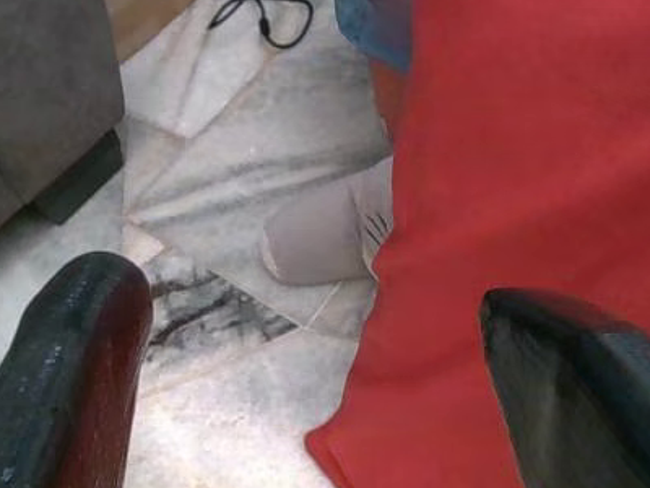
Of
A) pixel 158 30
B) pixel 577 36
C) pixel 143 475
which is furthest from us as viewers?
pixel 158 30

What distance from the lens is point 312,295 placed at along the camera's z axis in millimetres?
716

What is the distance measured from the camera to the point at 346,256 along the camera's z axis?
68.0 cm

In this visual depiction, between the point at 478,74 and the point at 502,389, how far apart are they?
0.234 meters

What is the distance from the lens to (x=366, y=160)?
0.805 meters

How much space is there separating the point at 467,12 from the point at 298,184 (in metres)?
0.509

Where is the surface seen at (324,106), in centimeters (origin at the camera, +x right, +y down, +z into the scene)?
(-0.3, -17.5, 85.8)

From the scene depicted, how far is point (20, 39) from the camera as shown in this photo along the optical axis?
1.987ft

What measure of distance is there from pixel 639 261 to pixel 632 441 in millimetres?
249

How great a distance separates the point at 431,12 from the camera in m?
0.316

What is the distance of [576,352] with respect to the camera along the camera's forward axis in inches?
3.05

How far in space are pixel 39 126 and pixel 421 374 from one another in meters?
0.470

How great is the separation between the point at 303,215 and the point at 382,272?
0.256 m

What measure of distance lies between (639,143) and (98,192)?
0.682 meters

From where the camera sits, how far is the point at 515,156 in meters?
0.312

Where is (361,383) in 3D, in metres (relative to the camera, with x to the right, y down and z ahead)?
(0.028, 0.110, 0.523)

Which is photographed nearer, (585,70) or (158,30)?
(585,70)

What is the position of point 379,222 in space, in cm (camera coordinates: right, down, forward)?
(4.8, -2.0, 61.2)

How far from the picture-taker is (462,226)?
0.358 meters

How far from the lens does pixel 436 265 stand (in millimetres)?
390

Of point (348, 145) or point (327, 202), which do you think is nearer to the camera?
point (327, 202)

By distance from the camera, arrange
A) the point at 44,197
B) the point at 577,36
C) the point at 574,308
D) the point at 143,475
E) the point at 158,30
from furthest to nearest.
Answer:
the point at 158,30 → the point at 44,197 → the point at 143,475 → the point at 577,36 → the point at 574,308
